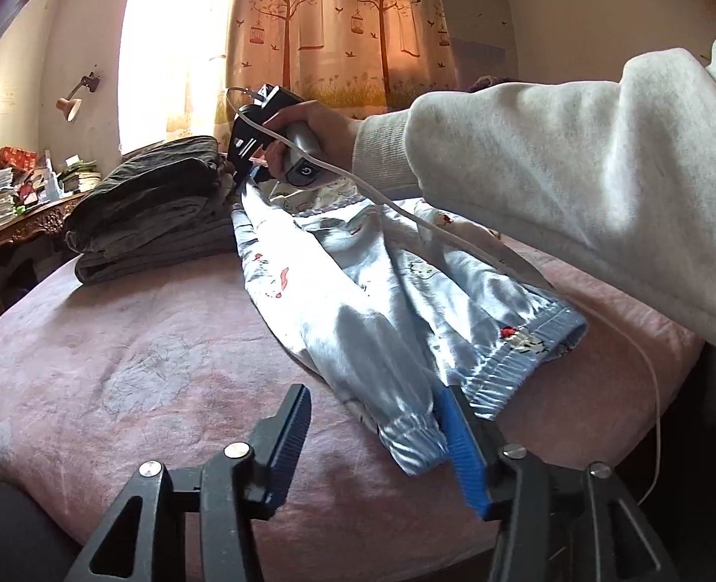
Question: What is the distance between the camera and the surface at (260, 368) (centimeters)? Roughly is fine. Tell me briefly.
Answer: Close to 16 centimeters.

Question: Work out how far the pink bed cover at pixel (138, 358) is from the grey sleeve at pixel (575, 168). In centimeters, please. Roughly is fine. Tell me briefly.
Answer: approx 29 centimeters

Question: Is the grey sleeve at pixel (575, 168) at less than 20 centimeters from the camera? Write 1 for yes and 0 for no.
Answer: 1

